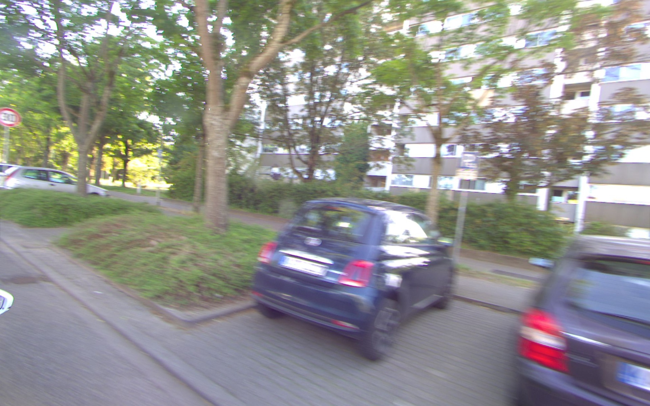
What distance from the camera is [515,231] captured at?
10.9m

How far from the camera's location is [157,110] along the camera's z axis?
1387cm

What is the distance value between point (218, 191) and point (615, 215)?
97.6 feet

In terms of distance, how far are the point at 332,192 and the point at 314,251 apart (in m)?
12.3

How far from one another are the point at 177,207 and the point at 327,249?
17220 millimetres

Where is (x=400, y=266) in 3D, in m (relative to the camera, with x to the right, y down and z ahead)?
(0.78, 0.55, 3.51)

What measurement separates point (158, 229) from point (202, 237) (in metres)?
0.85

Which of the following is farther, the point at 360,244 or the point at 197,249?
the point at 197,249

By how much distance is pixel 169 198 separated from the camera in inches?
910

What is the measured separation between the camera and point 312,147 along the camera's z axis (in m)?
17.5

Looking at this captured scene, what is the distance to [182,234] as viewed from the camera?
19.2ft

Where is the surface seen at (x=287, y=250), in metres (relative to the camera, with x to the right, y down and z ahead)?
(-0.41, 0.38, 3.49)

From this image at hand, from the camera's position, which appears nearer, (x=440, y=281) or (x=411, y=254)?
(x=411, y=254)

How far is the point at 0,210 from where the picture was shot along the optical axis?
30.7 feet

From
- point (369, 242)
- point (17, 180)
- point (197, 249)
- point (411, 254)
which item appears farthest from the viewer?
point (17, 180)

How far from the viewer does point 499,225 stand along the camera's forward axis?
35.9ft

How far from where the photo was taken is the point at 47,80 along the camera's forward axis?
1118 centimetres

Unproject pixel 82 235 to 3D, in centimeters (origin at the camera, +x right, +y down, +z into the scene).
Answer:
(-451, 41, 617)

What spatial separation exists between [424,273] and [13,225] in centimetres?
1007

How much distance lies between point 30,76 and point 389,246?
53.2ft

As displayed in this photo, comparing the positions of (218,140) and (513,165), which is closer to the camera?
(218,140)

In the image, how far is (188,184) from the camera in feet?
72.5

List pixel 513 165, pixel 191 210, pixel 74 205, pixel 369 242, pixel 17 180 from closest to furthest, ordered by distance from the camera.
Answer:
pixel 369 242 → pixel 74 205 → pixel 513 165 → pixel 17 180 → pixel 191 210
